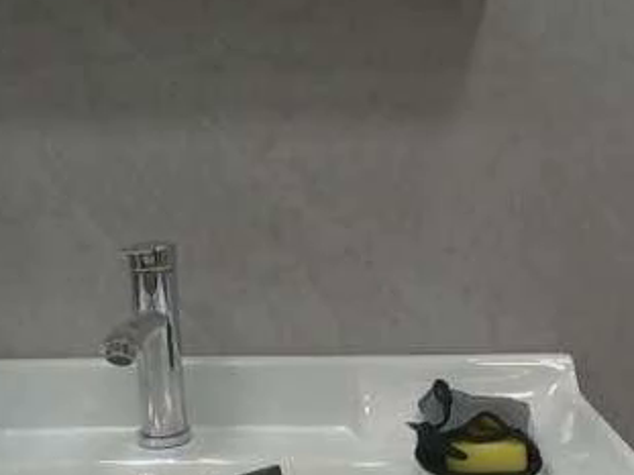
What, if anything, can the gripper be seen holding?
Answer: Nothing that can be seen.
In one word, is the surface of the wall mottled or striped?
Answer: Mottled
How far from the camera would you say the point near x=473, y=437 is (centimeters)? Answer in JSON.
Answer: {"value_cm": 63.3}
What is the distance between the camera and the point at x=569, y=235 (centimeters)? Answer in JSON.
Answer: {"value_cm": 80.5}
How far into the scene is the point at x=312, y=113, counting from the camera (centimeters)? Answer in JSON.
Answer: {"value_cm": 82.3}
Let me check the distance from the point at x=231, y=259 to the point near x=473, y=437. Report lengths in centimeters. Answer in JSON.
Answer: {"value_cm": 32.6}
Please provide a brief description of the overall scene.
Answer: The photo shows a white basin with a shiny chrome tap standing towards the left, set against a grey wall. On the right side of the basin rests a soft-looking item in grey, black and yellow. A small part of a dark object is visible at the bottom edge of the view.
